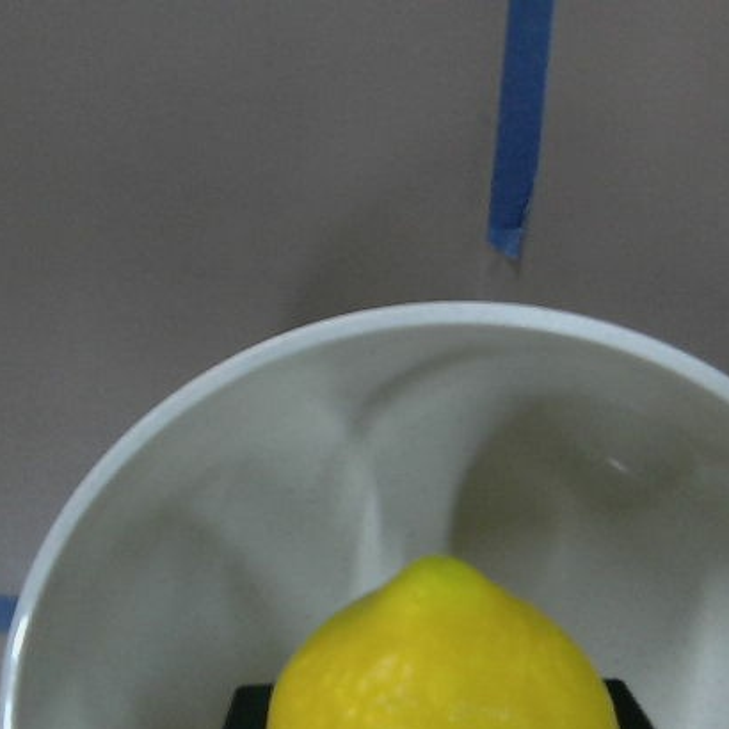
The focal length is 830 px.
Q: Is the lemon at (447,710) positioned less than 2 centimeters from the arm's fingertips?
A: Nope.
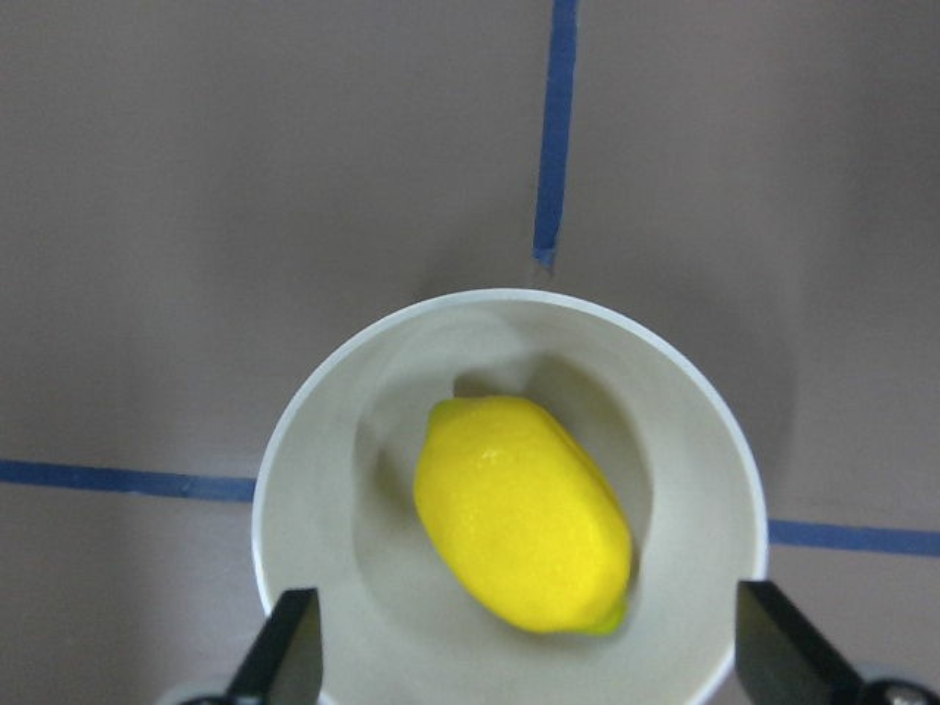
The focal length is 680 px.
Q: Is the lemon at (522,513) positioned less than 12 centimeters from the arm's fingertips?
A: Yep.
